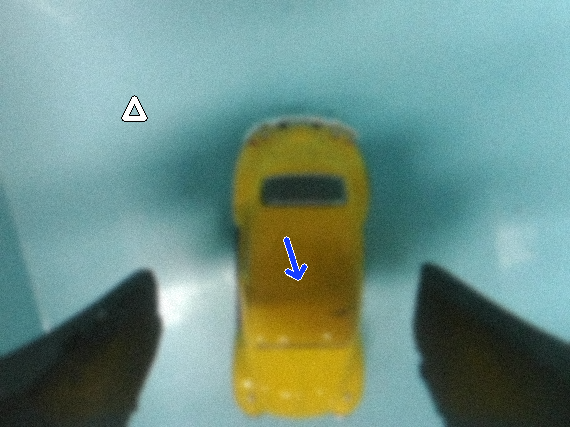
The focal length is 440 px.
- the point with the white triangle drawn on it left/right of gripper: left
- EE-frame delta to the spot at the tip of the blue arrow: 0 cm right, then 1 cm up, then 1 cm forward
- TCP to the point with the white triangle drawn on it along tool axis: 6 cm
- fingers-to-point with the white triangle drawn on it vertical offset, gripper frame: 5 cm up
